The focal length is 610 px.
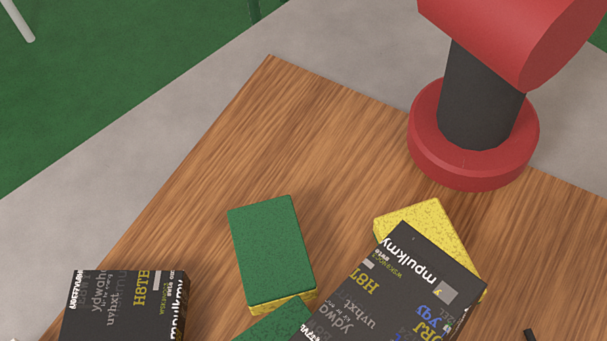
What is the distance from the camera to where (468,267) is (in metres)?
0.48

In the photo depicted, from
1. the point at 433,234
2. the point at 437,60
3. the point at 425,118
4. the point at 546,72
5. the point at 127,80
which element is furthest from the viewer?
the point at 127,80

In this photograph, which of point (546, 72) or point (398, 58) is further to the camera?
point (398, 58)

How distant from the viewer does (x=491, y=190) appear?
538mm

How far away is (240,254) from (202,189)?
3.69 inches

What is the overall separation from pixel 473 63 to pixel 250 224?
0.22 m

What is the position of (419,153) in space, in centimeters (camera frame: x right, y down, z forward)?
(10.2, -1.5, 53.8)

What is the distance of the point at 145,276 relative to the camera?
19.43 inches

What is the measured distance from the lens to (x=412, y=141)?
54.4cm

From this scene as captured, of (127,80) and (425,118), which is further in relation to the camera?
(127,80)

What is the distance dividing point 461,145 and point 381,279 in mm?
250

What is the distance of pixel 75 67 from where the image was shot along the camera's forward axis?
5.949 ft

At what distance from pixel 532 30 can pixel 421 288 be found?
0.586 feet

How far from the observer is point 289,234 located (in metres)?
0.50

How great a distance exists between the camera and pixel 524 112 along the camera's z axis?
1.774 ft

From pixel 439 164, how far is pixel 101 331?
307 mm

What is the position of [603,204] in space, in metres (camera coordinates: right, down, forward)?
(0.261, 0.030, 0.529)

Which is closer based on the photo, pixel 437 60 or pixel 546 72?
pixel 546 72

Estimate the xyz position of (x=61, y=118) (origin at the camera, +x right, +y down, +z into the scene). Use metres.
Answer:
(-0.684, -0.148, 1.719)

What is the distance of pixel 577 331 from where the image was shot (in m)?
0.47

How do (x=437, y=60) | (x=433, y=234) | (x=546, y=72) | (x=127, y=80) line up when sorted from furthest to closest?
(x=127, y=80) > (x=437, y=60) > (x=433, y=234) > (x=546, y=72)

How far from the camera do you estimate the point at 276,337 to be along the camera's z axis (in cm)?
44.8

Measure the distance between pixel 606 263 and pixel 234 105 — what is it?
366 millimetres
